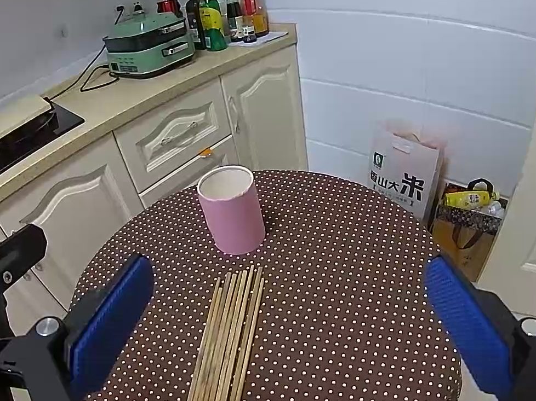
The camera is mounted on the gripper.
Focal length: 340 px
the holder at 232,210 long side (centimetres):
13.1
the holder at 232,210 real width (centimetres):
7.6
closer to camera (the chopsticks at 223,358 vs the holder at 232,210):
chopsticks
